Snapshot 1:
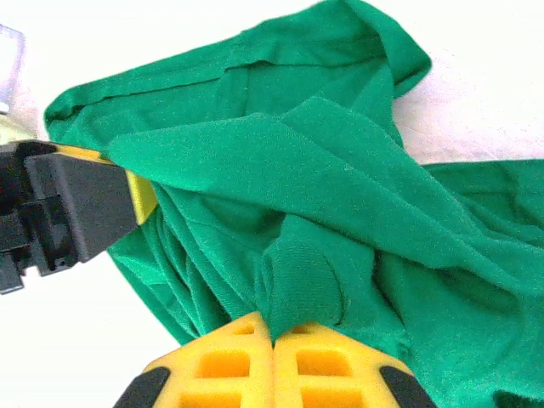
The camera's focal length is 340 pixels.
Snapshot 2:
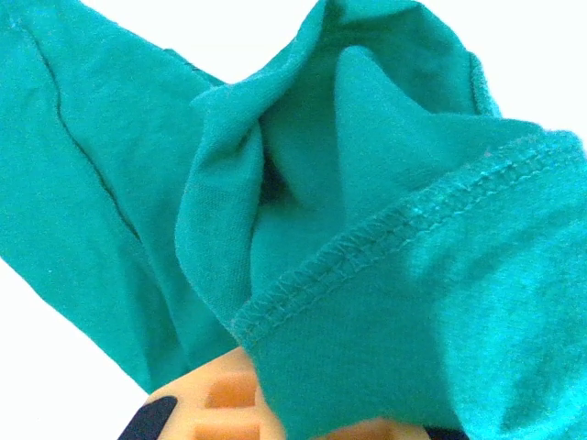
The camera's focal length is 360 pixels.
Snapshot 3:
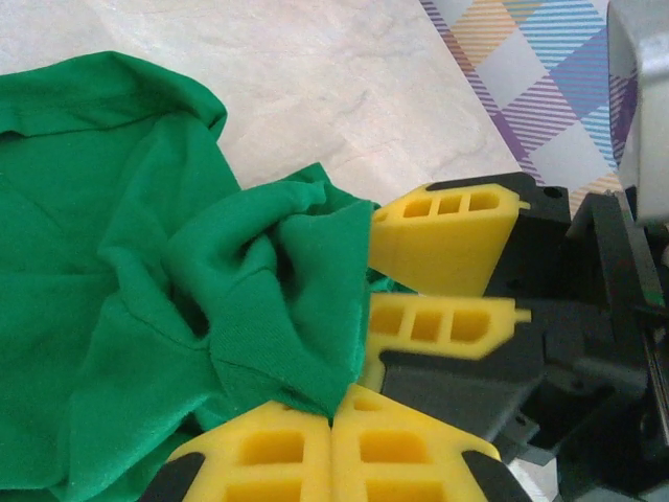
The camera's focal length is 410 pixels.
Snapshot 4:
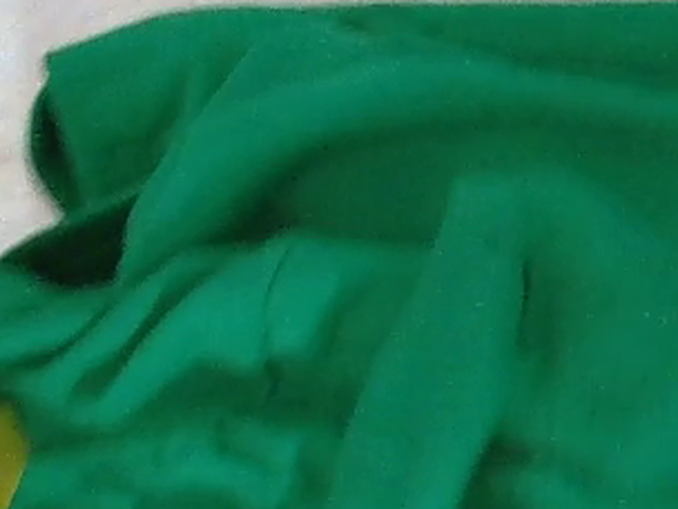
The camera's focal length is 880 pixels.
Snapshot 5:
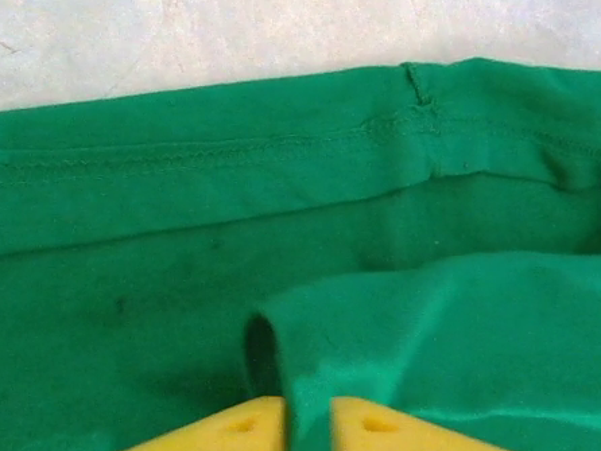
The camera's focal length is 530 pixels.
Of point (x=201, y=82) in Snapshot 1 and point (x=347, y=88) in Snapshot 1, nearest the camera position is point (x=347, y=88) in Snapshot 1.
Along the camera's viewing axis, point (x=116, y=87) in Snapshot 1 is 35.8 centimetres out.
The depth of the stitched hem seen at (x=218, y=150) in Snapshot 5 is 13.9 centimetres.
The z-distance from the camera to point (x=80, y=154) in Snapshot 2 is 17.8 centimetres.
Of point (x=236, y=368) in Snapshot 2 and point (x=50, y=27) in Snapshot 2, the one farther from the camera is point (x=50, y=27) in Snapshot 2.
